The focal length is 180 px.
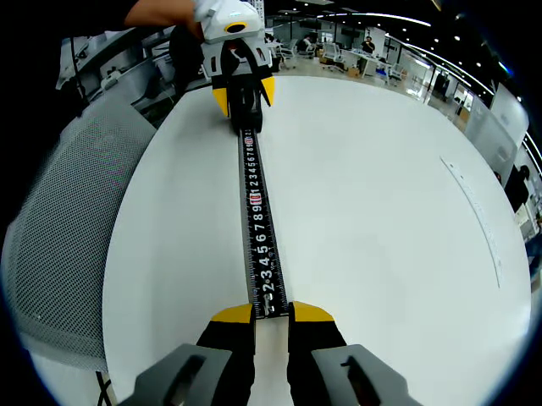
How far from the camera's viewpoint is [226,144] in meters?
0.226

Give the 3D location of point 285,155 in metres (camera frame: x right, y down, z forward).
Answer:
(0.015, -0.072, 0.207)

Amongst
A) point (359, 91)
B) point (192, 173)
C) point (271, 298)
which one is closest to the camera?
point (271, 298)

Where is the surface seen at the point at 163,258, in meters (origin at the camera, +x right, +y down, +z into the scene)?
(-0.105, 0.042, 0.146)

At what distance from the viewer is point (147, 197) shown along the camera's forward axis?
0.612ft

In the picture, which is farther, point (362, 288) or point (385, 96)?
point (385, 96)

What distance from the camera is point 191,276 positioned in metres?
0.137

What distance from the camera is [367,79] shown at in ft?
8.072

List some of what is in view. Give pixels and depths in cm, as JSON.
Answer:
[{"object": "blade", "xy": [258, 227], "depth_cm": 15.0}]

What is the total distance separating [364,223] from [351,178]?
5.7cm

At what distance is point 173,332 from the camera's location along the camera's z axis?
11.0 cm

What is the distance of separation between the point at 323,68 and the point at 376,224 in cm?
396.6

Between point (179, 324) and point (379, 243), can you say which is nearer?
point (179, 324)

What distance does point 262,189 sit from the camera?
17.6cm

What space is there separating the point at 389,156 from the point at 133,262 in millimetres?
347

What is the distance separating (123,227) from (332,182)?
255 mm

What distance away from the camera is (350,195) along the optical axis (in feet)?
0.567

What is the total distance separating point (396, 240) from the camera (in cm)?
14.4
